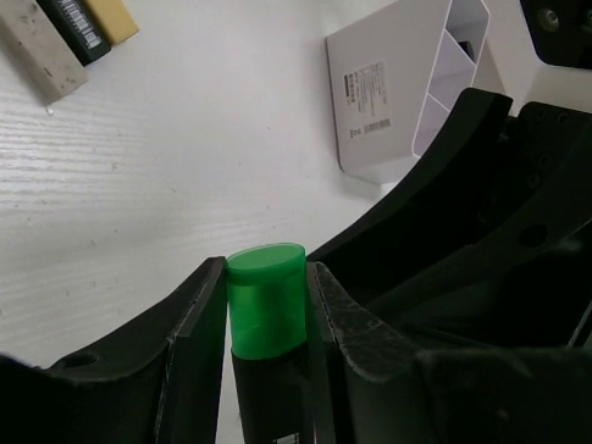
**So how far away from us is the spot at pixel 443,85 in this picture? A rough figure will do.**
0.48 metres, roughly.

**Determine whether the green-capped black marker located at 276,429 is located at a distance greater than 0.1 metres from the camera. Write 1 for yes and 0 for no.**
1

**So how far away from us is the spot at pixel 462,253 in this picture? A rough figure will do.**
Roughly 0.15 metres from the viewpoint.

**Tell me the distance from the viewpoint to the spot at pixel 555,386. A rough figure will do.**
Looks like 0.03 metres.

**How far are the spot at pixel 200,145 and the green-capped black marker located at 276,429 from each other? A rough figure will do.**
Around 0.19 metres.

**which of the spot at pixel 200,145 and the spot at pixel 344,340 does the camera see from farther away**
The spot at pixel 200,145 lies farther out.

**Let me know the depth of the spot at pixel 217,82. A rough figure will do.**
0.33 metres.

